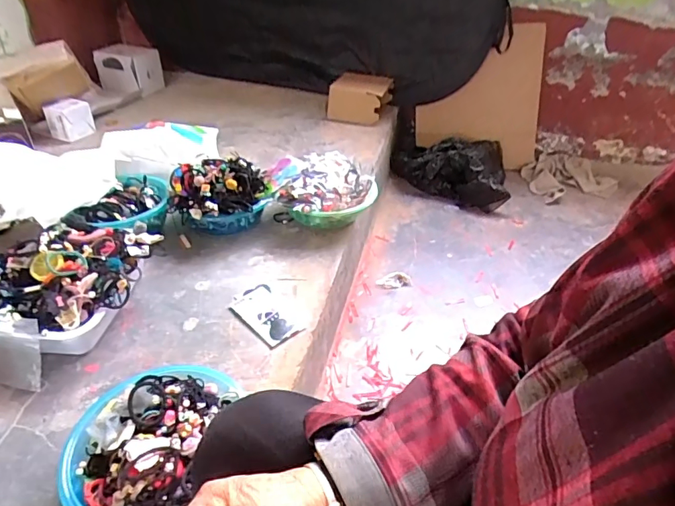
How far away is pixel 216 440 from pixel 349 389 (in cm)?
60.7

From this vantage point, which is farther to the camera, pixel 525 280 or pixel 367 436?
pixel 525 280

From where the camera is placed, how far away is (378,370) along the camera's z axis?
3.284 ft

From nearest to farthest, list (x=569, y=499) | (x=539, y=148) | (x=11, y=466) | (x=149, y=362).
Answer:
(x=569, y=499)
(x=11, y=466)
(x=149, y=362)
(x=539, y=148)

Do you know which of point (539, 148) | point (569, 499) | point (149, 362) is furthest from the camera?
point (539, 148)

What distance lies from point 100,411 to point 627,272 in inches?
24.02

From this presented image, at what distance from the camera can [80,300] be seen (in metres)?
0.741

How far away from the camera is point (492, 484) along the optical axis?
0.236 metres

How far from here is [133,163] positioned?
44.77 inches

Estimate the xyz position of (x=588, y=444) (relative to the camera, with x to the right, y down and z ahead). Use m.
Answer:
(0.100, 0.076, 0.188)

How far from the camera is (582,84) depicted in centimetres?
170.3

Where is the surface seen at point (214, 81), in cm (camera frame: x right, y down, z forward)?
(-53.6, -74.6, 205.9)

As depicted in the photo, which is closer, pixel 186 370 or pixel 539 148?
pixel 186 370

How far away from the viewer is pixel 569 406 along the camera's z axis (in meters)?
0.206

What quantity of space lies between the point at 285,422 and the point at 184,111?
5.929 ft

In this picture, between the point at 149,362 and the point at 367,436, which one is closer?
the point at 367,436

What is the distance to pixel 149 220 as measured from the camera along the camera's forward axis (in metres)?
1.022

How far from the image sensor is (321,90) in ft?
5.864

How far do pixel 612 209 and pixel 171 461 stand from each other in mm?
1545

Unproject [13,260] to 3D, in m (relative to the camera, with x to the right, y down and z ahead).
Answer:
(-0.528, 0.011, 0.770)

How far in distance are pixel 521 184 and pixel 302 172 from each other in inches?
36.85

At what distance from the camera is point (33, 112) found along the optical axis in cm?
152.0

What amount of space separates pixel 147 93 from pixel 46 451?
1.515m
